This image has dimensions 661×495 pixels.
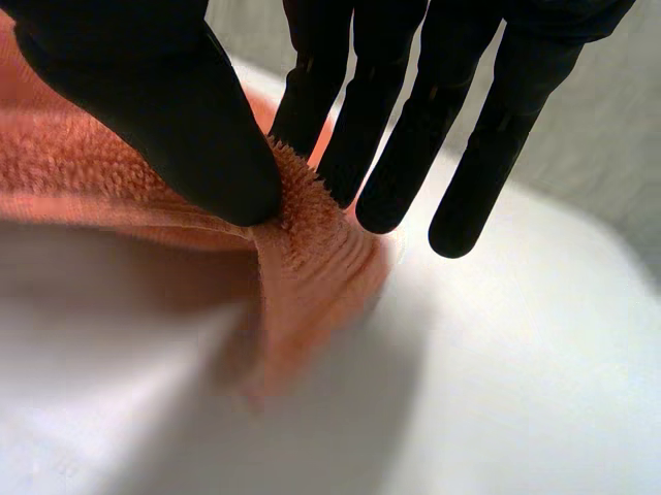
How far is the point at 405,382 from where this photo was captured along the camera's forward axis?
0.652 ft

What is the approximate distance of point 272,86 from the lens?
0.561 m

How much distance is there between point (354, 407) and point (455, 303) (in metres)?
0.120

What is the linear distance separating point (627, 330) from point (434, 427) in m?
0.241

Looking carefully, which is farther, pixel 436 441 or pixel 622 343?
pixel 622 343

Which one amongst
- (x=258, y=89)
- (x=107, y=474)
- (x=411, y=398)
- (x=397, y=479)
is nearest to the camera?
(x=107, y=474)

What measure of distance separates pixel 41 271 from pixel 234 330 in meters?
0.088

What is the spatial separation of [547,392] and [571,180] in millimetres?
417

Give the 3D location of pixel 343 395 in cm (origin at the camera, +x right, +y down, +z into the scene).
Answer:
(0.7, 6.7, 18.0)

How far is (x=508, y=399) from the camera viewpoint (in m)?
0.212

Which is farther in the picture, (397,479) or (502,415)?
(502,415)

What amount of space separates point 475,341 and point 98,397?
0.644 feet

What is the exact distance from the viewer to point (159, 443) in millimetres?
139

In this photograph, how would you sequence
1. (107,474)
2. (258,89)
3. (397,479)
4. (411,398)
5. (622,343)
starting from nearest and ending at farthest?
(107,474), (397,479), (411,398), (622,343), (258,89)

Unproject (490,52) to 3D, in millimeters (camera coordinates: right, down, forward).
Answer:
(205, -242, 508)

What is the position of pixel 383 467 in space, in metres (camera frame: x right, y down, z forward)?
(0.022, 0.088, 0.159)

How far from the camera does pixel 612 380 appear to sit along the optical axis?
0.854ft

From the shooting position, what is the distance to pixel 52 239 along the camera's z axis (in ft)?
0.636

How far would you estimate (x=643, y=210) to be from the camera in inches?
21.16

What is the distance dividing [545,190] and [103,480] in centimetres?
59.6

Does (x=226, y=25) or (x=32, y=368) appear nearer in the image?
(x=32, y=368)

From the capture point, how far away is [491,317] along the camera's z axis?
0.882 ft

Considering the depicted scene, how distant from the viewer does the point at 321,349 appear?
0.194 meters
